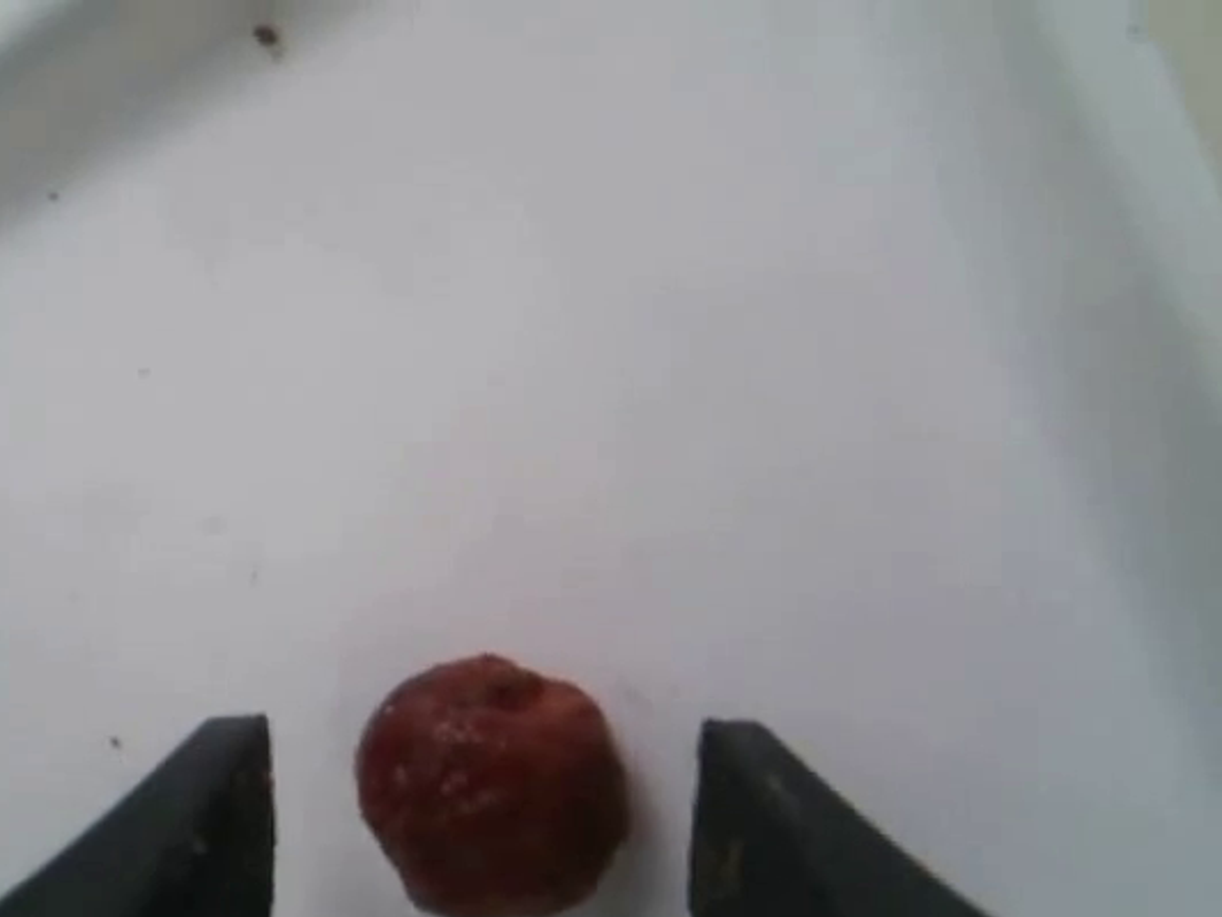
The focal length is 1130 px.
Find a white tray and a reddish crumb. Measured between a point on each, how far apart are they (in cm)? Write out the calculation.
White tray: pixel (745, 357), depth ≈ 12.1 cm
Reddish crumb: pixel (495, 791), depth ≈ 11.4 cm
Offset across the image ≈ 5.2 cm
Depth offset = 12.1 − 11.4 = 0.7 cm
Total distance = √(offset across the image² + depth offset²) = √(5.2² + 0.7²) = 5.2 cm
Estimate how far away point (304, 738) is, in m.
0.142
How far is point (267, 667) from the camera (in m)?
0.142
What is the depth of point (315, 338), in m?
0.134
